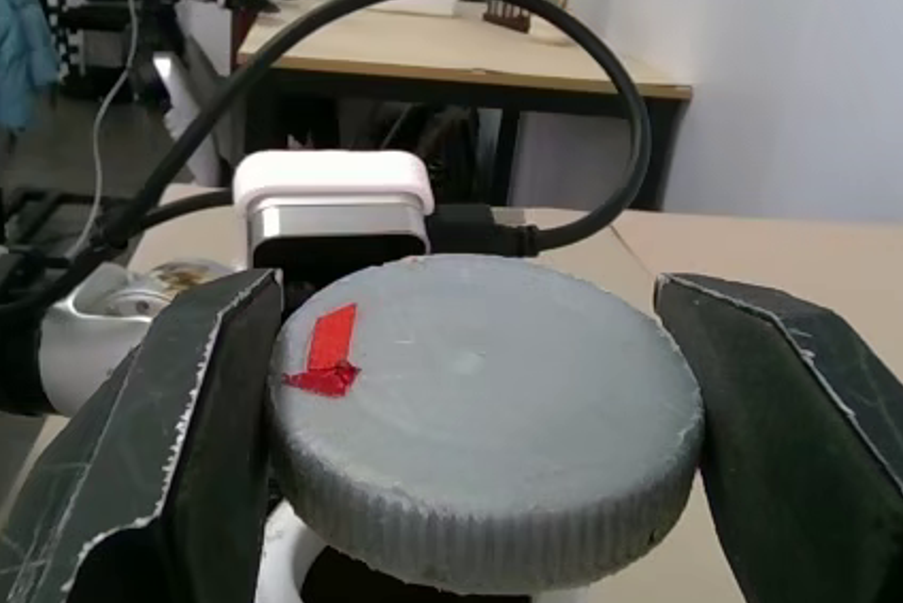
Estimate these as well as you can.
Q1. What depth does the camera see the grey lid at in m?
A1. That's 0.080 m.

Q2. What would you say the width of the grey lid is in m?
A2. That'd be about 0.042 m.

